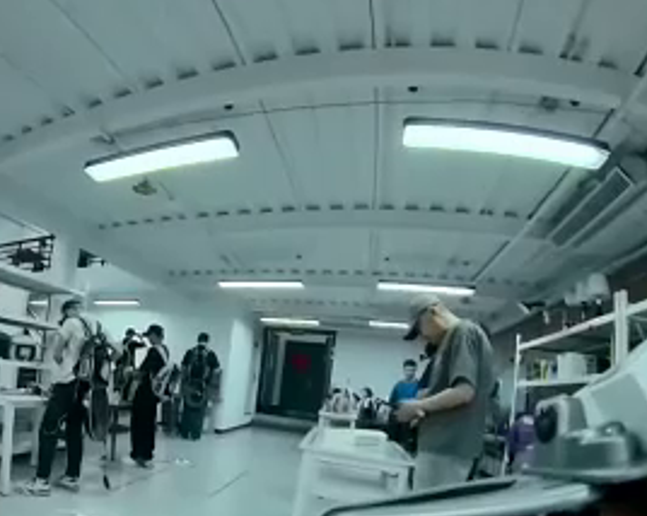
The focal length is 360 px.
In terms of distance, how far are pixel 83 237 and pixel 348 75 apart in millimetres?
3413

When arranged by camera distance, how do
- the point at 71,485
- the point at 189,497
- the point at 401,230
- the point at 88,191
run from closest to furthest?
the point at 71,485
the point at 189,497
the point at 88,191
the point at 401,230

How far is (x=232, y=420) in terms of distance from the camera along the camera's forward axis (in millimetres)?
4590

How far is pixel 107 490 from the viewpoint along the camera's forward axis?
6.770ft

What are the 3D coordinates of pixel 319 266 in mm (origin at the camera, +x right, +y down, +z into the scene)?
(-48, 116, 5408)

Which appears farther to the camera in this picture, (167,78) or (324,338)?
(324,338)

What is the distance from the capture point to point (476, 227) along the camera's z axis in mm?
3891

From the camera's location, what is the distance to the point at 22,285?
2.759 metres

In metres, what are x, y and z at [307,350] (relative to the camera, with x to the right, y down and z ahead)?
(-0.186, 1.312, 5.275)

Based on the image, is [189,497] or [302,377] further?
[302,377]

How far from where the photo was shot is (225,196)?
363.7 centimetres

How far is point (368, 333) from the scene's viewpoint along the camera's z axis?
540.5cm

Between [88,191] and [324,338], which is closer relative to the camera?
[88,191]

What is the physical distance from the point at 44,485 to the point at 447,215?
170.10 inches

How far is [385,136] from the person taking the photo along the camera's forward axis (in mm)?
2865

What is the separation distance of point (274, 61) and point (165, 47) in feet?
2.002

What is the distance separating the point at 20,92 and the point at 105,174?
840mm

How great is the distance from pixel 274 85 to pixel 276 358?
397.0 cm

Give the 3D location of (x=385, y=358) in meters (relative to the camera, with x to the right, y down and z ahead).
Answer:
(0.913, 1.367, 5.297)

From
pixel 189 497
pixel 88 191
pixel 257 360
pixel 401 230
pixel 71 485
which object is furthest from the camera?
pixel 257 360

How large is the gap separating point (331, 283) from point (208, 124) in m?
3.107

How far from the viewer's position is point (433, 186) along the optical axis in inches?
137.47

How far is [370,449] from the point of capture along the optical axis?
182.9 cm
